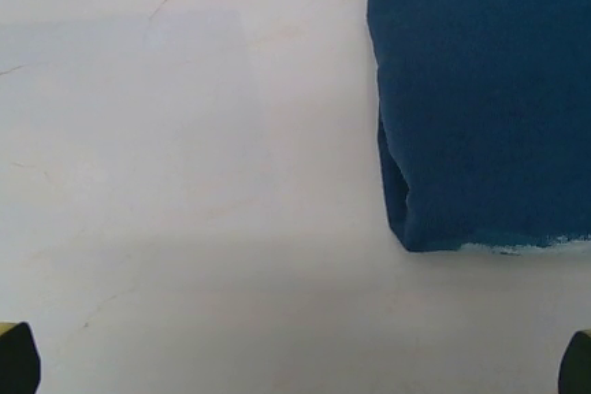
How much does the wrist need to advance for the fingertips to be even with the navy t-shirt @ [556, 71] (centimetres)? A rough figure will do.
11 centimetres
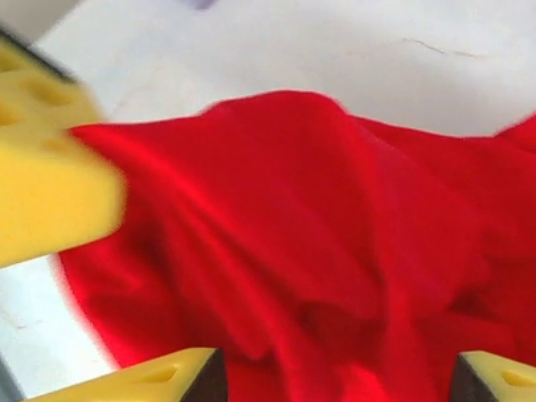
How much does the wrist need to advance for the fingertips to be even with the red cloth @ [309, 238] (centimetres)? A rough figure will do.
6 centimetres
